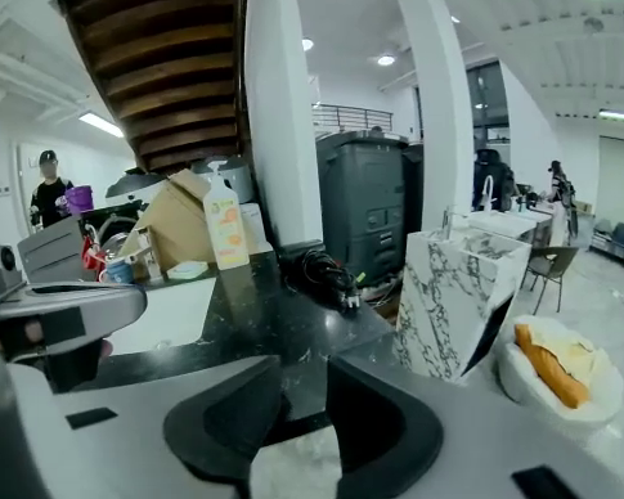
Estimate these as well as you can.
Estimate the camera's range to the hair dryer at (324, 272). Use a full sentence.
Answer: The distance from the camera to the hair dryer at (324, 272) is 38.2 cm.
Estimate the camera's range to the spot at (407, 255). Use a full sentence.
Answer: The distance from the camera to the spot at (407, 255) is 93.1 cm.
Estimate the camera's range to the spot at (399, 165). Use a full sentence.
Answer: The distance from the camera to the spot at (399, 165) is 112.2 cm.
